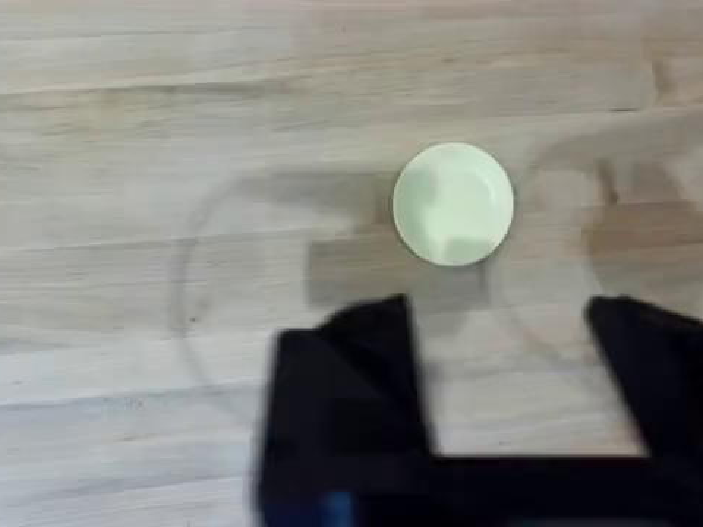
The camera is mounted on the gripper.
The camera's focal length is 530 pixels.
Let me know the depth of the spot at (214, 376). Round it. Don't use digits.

twenty inches

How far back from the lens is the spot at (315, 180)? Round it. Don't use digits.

twenty inches

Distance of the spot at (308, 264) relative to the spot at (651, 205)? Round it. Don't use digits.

thirteen inches

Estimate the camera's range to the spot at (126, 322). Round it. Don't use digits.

twenty inches

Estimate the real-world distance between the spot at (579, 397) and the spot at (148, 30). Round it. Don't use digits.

twenty-one inches

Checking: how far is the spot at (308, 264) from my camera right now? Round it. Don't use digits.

twenty inches

